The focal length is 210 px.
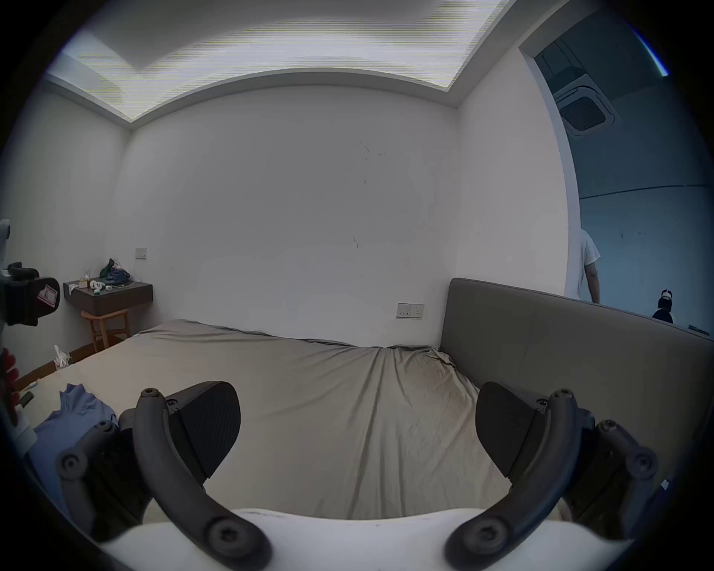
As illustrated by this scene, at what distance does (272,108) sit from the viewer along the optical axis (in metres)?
1.109

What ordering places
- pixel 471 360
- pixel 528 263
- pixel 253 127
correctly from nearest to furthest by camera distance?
1. pixel 528 263
2. pixel 471 360
3. pixel 253 127

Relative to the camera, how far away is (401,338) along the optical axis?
137.4 centimetres

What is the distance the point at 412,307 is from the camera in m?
1.350

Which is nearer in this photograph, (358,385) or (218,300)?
(358,385)

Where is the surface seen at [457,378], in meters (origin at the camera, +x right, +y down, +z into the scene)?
(0.521, 0.480, 0.954)

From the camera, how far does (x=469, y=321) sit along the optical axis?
3.375ft

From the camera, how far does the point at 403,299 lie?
4.397ft

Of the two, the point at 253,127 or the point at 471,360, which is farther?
the point at 253,127

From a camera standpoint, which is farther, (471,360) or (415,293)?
(415,293)

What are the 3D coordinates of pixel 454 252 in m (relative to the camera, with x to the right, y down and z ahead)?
(0.657, -0.226, 1.321)

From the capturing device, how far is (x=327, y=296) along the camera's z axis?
1308mm

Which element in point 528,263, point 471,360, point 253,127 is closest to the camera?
point 528,263

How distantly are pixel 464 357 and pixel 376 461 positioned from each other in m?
0.785

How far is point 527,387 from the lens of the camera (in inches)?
21.42

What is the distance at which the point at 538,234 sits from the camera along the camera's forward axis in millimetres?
637

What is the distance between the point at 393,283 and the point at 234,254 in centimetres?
105.5

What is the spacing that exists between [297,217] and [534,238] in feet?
4.145

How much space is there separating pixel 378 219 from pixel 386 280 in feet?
1.272

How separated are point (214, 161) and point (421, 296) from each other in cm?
176.8

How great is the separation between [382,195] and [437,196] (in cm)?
37.3

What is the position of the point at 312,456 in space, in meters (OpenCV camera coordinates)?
(-0.123, 0.475, 0.457)

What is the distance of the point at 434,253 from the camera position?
1.314 m
